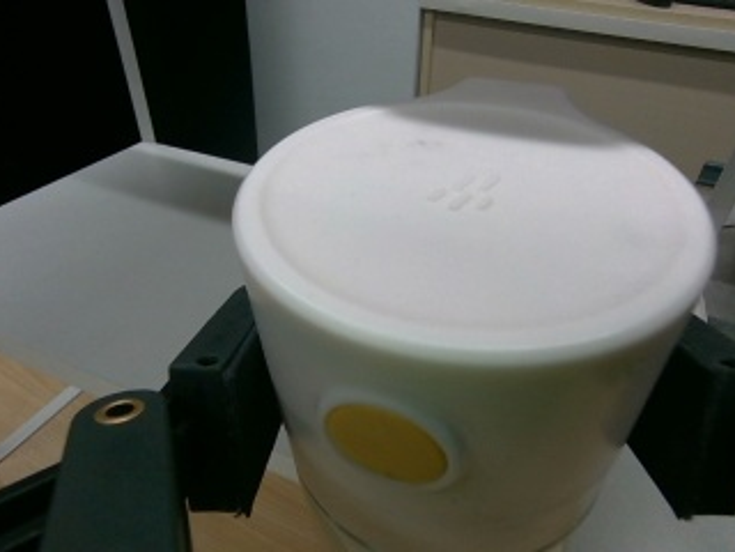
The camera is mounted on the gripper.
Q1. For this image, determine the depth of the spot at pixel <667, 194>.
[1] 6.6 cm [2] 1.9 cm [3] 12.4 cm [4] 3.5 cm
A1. 1

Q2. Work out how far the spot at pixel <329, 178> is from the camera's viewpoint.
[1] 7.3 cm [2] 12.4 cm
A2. 1

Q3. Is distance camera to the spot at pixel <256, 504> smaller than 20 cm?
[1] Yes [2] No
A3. 2

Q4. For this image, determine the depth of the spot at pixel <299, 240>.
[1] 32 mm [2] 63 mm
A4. 2

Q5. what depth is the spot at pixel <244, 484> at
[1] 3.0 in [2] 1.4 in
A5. 1

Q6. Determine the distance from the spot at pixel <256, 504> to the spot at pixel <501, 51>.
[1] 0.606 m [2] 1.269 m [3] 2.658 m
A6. 2

